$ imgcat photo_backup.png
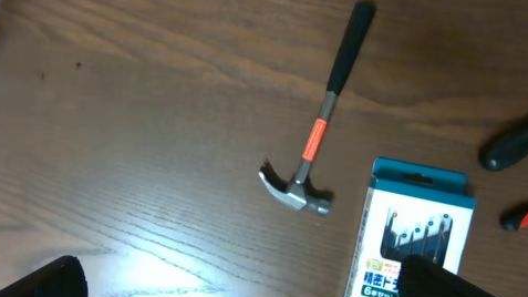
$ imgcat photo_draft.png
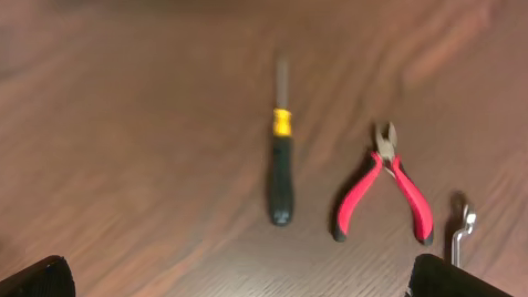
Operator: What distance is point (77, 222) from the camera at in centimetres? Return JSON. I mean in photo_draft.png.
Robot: {"answer_cm": 31.2}
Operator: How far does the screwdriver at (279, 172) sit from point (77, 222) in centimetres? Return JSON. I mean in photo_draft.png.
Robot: {"answer_cm": 18.8}
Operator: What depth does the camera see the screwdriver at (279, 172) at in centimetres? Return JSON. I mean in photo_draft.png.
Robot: {"answer_cm": 30.7}
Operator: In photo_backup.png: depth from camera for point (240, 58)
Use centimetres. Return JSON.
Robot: {"answer_cm": 31.9}
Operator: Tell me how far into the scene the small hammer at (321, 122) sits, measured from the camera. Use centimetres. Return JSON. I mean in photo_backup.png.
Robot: {"answer_cm": 30.6}
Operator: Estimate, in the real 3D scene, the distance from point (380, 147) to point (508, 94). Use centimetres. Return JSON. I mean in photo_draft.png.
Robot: {"answer_cm": 12.2}
